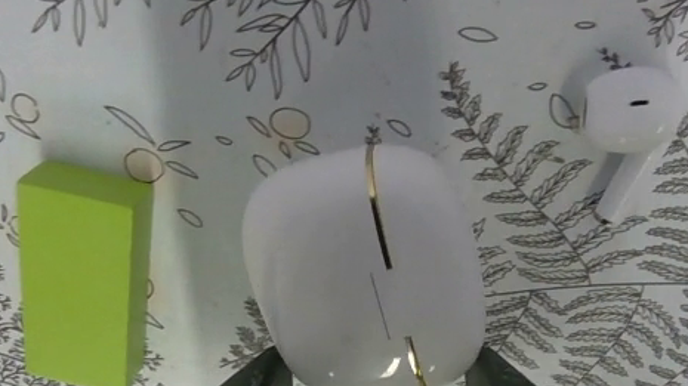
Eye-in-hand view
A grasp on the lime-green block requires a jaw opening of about 2.7 centimetres.
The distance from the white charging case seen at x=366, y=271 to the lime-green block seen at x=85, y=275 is 6.2 centimetres.
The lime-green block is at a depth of 13.6 centimetres.
